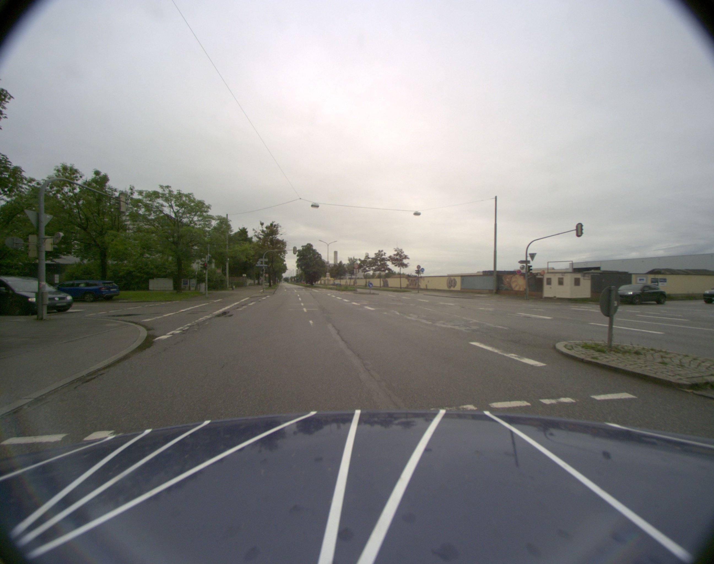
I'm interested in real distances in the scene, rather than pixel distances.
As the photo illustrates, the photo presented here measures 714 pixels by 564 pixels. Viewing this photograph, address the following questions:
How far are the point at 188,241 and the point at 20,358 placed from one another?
23.6 meters

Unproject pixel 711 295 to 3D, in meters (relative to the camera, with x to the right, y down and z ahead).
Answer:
(28.87, 0.91, 20.52)

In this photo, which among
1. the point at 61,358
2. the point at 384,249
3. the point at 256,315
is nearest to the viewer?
the point at 61,358

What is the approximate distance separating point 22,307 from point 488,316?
2082cm

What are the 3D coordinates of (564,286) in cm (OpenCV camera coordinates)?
(1865, 14, 2269)

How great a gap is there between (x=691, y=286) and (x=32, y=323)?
5154cm

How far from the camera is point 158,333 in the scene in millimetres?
8200

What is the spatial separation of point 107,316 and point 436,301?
1953 centimetres

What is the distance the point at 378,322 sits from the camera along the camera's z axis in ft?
31.4

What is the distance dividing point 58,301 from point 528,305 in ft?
89.1

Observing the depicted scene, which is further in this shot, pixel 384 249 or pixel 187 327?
pixel 384 249

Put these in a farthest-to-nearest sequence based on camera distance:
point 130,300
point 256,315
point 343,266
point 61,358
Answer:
point 343,266
point 130,300
point 256,315
point 61,358

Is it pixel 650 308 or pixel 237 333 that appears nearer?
pixel 237 333

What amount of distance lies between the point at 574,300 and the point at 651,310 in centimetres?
705

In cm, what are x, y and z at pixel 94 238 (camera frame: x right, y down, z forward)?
(-2252, -395, 2138)

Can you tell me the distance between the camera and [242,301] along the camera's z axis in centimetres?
2029

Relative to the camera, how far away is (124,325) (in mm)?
9622

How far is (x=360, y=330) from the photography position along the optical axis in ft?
27.4

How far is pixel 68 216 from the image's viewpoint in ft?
62.8

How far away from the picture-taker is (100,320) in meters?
10.6

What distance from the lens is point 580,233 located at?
19.1 metres

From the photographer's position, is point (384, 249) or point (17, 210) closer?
point (17, 210)

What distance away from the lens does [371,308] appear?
566 inches
